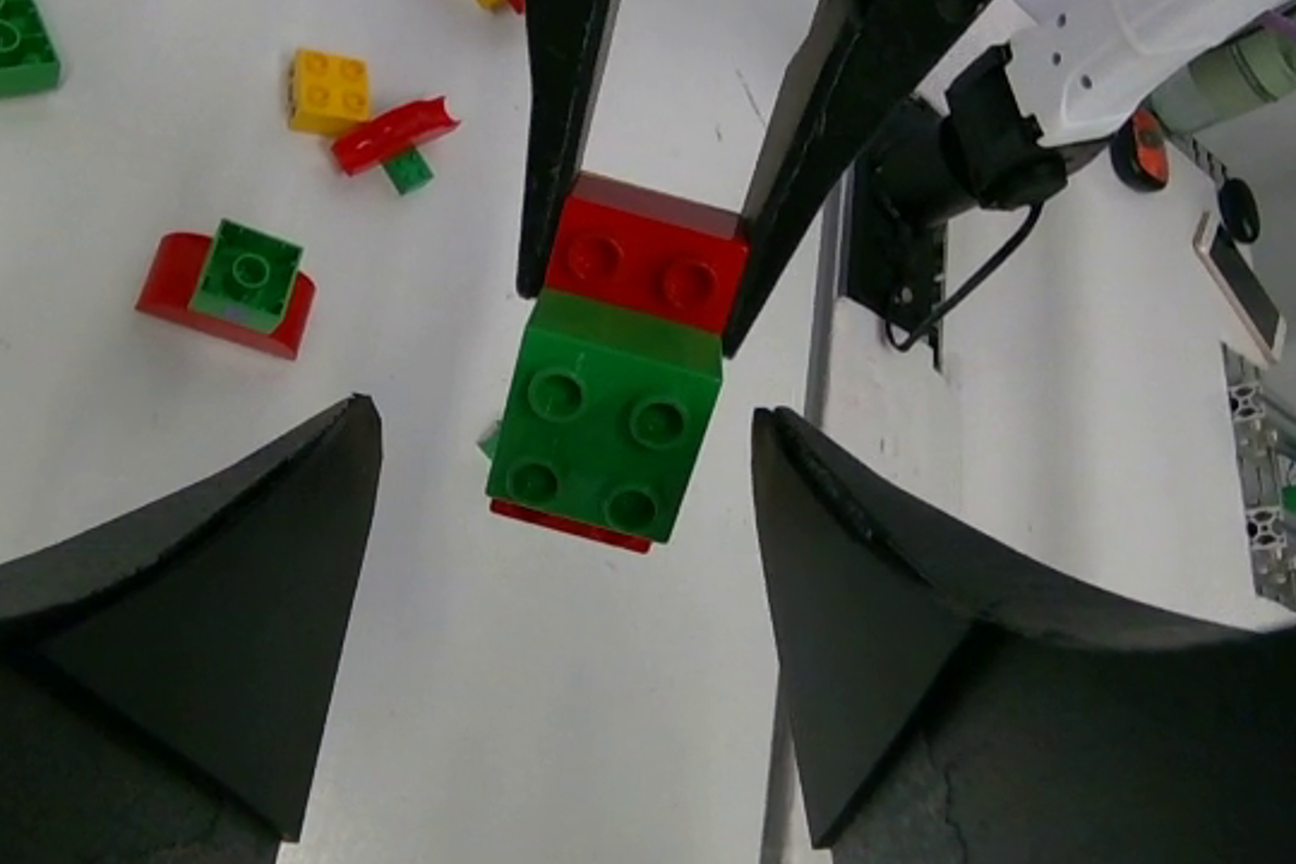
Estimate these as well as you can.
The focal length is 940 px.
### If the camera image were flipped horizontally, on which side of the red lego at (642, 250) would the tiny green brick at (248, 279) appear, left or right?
right

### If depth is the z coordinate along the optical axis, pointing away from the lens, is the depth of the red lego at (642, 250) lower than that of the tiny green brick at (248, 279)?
yes

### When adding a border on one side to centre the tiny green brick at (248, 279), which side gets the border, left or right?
left

